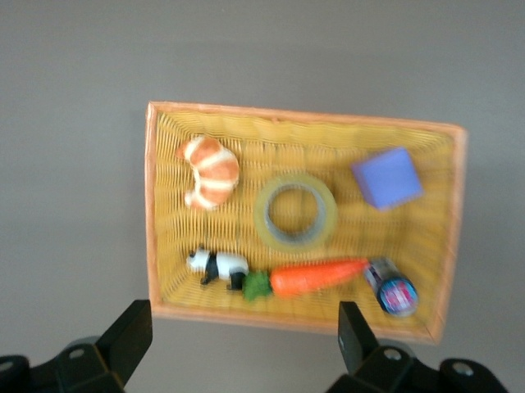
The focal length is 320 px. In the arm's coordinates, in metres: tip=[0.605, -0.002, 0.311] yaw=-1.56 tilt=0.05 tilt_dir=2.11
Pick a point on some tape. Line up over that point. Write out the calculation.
Tape: at (260, 214)
Going straight down, the gripper lands at: (266, 223)
Error right in the image ≈ -0.007 m
Error up in the image ≈ 0.013 m
Image right, in the arm's axes = (cos(yaw), sin(yaw)) = (cos(-1.56), sin(-1.56)) = (0.011, -1.000)
Image up, in the arm's axes = (-sin(yaw), cos(yaw)) = (1.000, 0.011)
Move = error right × image right + error up × image up = -0.007 × (0.011, -1.000) + 0.013 × (1.000, 0.011) = (0.013, 0.007) m
Goal = tip + move = (0.605, -0.002) + (0.013, 0.007) = (0.618, 0.005) m
Distance to move = √(0.013² + 0.007²) = 0.015 m
Already lined up (within 0.02 m)? 0.015 < 0.02, so yes
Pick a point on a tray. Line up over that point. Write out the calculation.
Tray: at (303, 117)
Going straight down, the gripper lands at: (266, 223)
Error right in the image ≈ 0.049 m
Error up in the image ≈ 0.136 m
Image right, in the arm's axes = (cos(yaw), sin(yaw)) = (cos(-1.56), sin(-1.56)) = (0.011, -1.000)
Image up, in the arm's axes = (-sin(yaw), cos(yaw)) = (1.000, 0.011)
Move = error right × image right + error up × image up = 0.049 × (0.011, -1.000) + 0.136 × (1.000, 0.011) = (0.137, -0.048) m
Goal = tip + move = (0.605, -0.002) + (0.137, -0.048) = (0.742, -0.050) m
Distance to move = √(0.137² + (-0.048)²) = 0.145 m
Already lined up (within 0.02 m)? 0.145 ≥ 0.02, so no
